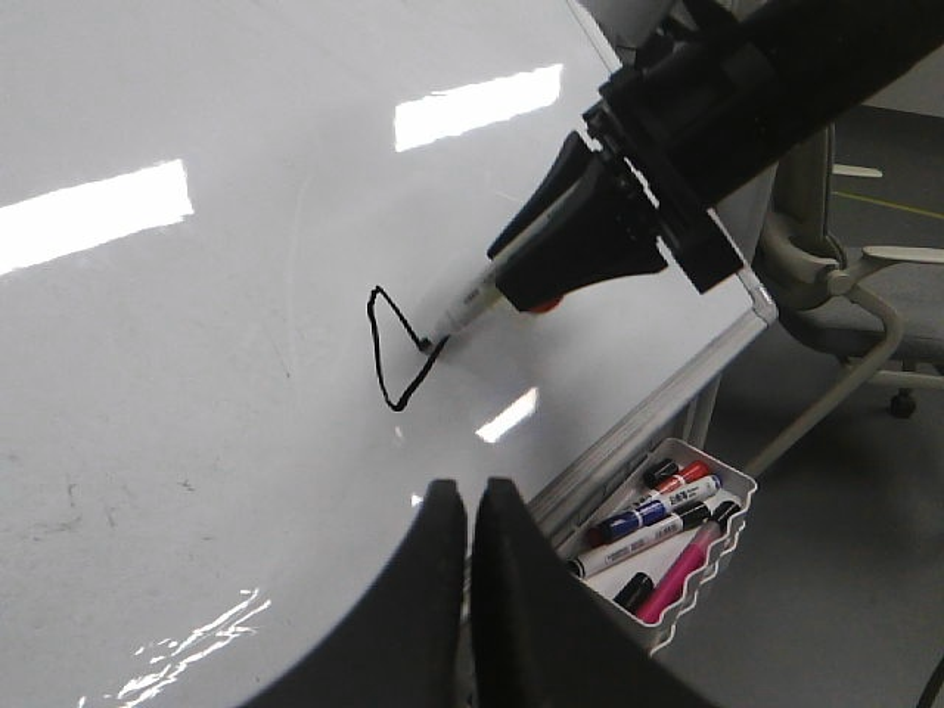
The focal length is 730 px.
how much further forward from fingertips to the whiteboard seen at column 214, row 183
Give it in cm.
21.5 cm more.

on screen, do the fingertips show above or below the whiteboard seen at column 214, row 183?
In the image, the fingertips are below the whiteboard seen at column 214, row 183.

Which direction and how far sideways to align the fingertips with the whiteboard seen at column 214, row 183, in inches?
Close to 4.2 in left.

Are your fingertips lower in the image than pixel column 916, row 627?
No.

